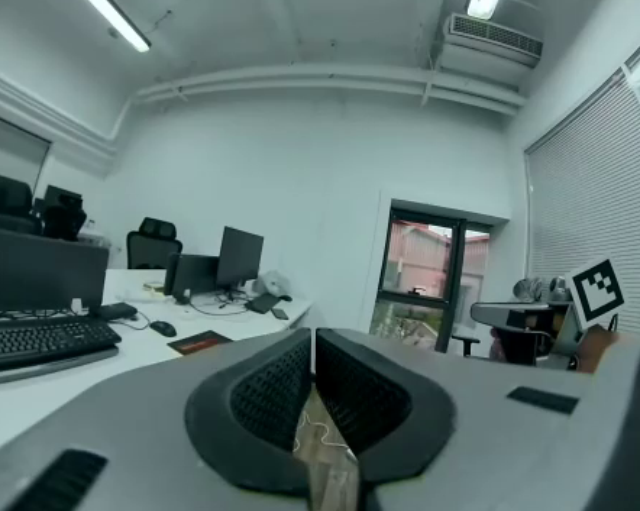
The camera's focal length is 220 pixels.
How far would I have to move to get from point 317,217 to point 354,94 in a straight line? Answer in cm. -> 145.6
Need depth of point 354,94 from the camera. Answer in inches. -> 78.3
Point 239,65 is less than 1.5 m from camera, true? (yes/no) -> no
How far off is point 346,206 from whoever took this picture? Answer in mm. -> 1952
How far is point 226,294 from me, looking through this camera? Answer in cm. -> 146.8
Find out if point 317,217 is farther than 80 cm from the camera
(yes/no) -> yes
